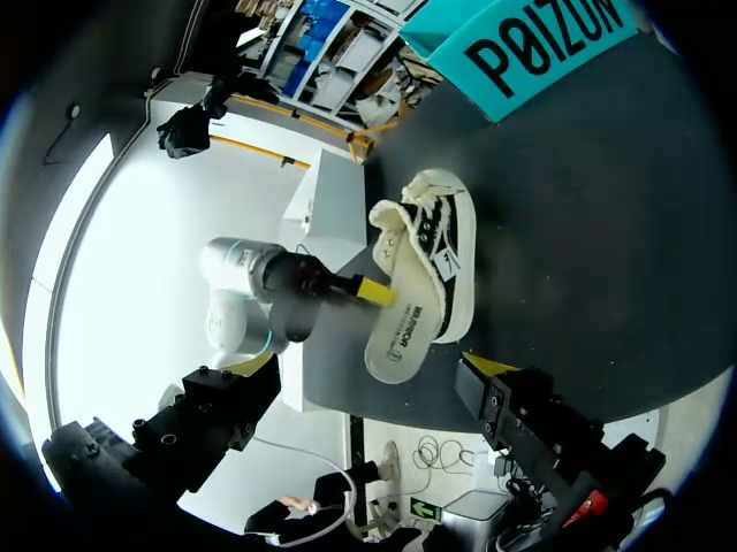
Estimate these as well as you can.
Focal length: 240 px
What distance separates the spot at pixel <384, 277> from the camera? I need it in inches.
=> 18.7 inches
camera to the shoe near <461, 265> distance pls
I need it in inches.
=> 11.3 inches
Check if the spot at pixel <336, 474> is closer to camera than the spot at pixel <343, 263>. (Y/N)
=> N
